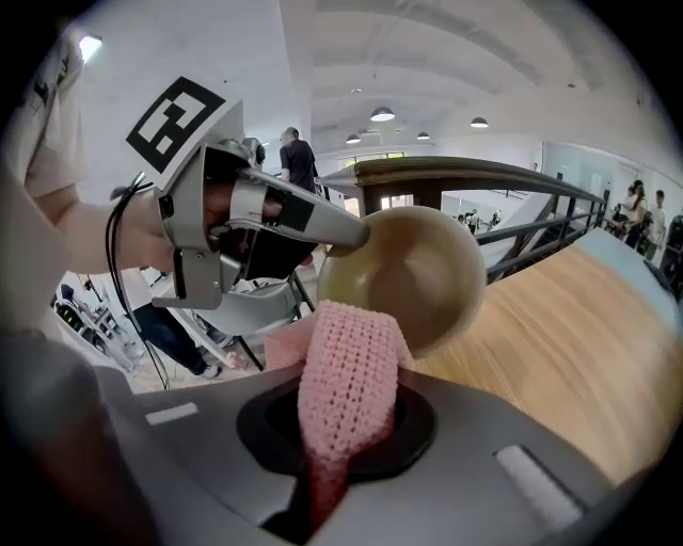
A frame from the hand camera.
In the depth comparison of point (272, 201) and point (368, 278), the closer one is point (272, 201).
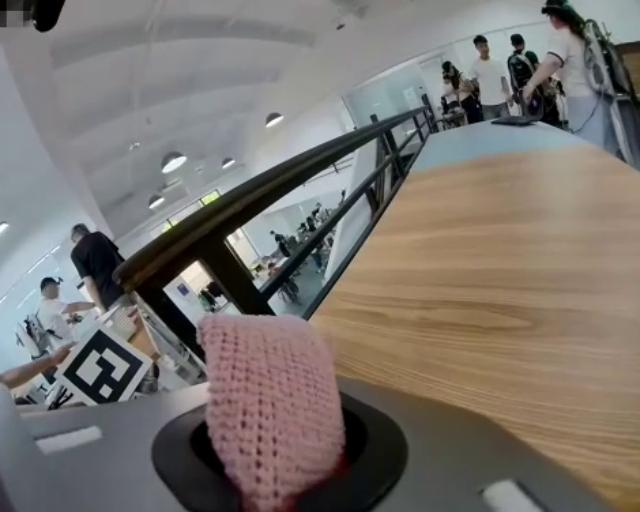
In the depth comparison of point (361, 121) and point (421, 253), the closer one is point (421, 253).
